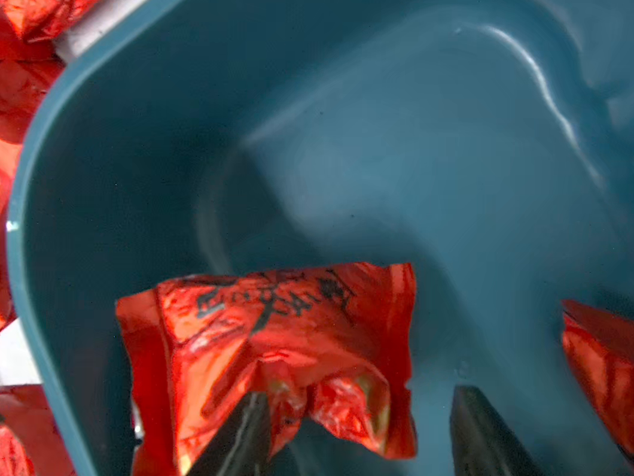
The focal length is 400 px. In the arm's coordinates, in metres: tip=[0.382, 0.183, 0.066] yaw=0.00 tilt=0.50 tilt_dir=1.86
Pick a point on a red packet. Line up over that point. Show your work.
Red packet: at (279, 346)
Going straight down, the gripper lands at: (365, 387)
Error right in the image ≈ -0.022 m
Error up in the image ≈ 0.011 m
Image right, in the arm's axes = (cos(yaw), sin(yaw)) = (cos(0.00), sin(0.00)) = (1.000, 0.000)
Image up, in the arm's axes = (-sin(yaw), cos(yaw)) = (0.000, 1.000)
Move = error right × image right + error up × image up = -0.022 × (1.000, 0.000) + 0.011 × (0.000, 1.000) = (-0.022, 0.011) m
Target = tip + move = (0.382, 0.183) + (-0.022, 0.011) = (0.360, 0.194) m
Distance to move = √((-0.022)² + 0.011²) = 0.025 m
Lined up already (within 0.02 m)? 0.025 ≥ 0.02, so no
